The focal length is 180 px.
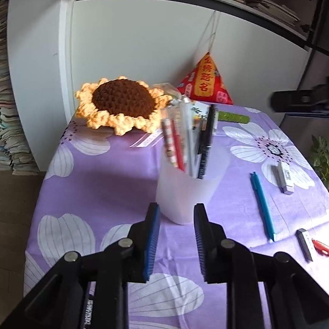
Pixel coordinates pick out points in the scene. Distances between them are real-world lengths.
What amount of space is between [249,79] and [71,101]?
755 millimetres

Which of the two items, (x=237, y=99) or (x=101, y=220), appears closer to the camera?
(x=101, y=220)

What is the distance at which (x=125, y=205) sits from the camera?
0.24 metres

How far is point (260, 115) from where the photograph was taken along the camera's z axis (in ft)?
1.70

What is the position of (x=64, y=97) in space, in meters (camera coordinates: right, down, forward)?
(-0.376, -0.246, 0.569)

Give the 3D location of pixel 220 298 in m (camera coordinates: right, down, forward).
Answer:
(0.059, 0.154, 0.158)

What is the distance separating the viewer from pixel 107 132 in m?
0.35

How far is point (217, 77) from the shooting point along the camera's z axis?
0.54 meters

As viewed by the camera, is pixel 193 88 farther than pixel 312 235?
Yes

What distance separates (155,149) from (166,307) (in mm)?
253

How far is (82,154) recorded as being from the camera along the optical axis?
0.975 ft

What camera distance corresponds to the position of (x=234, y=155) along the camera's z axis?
0.35 m

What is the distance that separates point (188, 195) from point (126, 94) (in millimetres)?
233

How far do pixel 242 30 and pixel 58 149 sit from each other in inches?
28.54

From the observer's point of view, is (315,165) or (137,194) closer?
(137,194)

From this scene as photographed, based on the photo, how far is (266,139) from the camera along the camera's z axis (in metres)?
0.41

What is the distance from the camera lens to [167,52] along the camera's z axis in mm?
565
